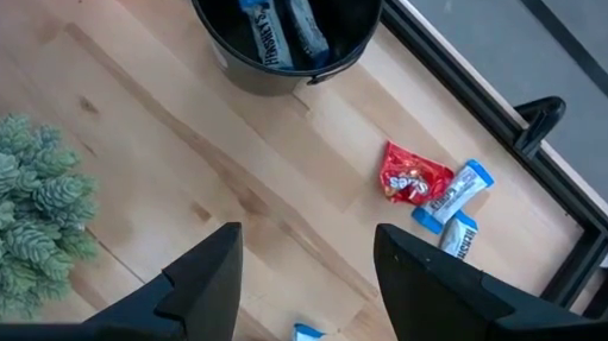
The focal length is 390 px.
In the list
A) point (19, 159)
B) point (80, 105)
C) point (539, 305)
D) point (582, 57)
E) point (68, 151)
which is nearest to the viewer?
point (539, 305)

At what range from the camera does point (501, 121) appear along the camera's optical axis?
432 mm

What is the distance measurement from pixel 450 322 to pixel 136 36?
1.259ft

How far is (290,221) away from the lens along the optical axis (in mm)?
383

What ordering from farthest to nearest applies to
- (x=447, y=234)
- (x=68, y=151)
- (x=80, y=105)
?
(x=447, y=234) → (x=80, y=105) → (x=68, y=151)

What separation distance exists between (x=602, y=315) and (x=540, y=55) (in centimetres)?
136.9

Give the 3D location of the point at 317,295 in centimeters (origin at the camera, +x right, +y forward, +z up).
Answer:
(1.2, 38.2, -12.4)

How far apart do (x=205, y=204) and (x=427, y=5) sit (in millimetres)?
1343

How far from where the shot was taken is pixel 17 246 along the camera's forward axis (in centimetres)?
22.2

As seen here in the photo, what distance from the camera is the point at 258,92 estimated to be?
38.0 centimetres

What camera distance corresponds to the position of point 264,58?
1.224 feet

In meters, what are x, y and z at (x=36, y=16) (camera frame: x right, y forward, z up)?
(-0.250, 0.347, 0.145)

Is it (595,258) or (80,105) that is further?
(595,258)

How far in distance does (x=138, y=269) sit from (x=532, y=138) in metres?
0.418

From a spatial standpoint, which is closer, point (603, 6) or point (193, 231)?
point (193, 231)

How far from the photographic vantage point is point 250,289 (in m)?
0.368

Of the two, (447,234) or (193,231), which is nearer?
(193,231)

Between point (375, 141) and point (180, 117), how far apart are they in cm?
20.0

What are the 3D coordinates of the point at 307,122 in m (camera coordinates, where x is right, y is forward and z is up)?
(0.003, 0.397, 0.048)

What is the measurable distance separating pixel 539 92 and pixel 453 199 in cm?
136.1

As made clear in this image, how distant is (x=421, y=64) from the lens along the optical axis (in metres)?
0.433

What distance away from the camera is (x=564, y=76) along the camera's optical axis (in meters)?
1.539

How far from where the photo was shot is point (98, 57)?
0.356 metres
